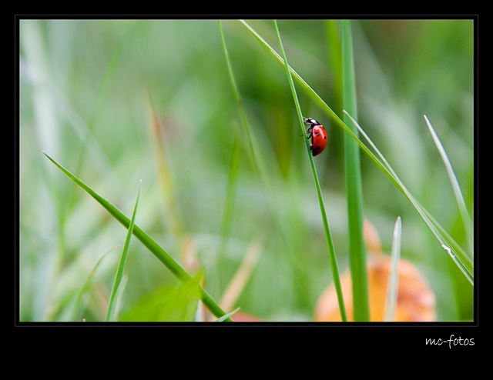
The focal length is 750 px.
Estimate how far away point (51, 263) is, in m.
0.166
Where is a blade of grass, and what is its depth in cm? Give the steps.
Location: (353, 186)
Edges: (346, 20), (362, 320)
Apparent size = sqrt((362 - 346)**2 + (320 - 20)**2) = 300 px
Physical size ~ 5.3 cm
Distance = focal length * physical size / apparent size = 750 * 5.3 / 300 = 13.2 cm
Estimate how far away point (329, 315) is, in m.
0.152
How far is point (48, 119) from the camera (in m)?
0.185
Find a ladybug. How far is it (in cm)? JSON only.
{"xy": [316, 136], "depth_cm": 14.7}
